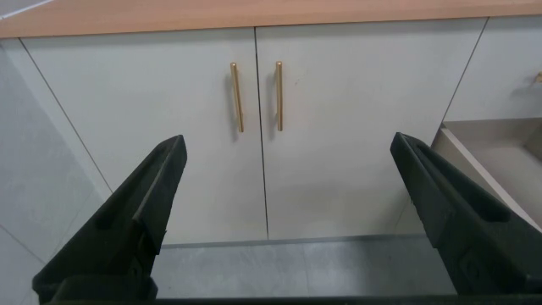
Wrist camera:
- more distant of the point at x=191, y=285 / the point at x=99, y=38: The point at x=191, y=285
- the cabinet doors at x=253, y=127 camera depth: 620 millimeters
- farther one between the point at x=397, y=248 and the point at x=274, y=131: The point at x=397, y=248
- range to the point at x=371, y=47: 504 millimeters
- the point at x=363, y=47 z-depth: 505 millimeters
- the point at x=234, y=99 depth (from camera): 567 millimeters
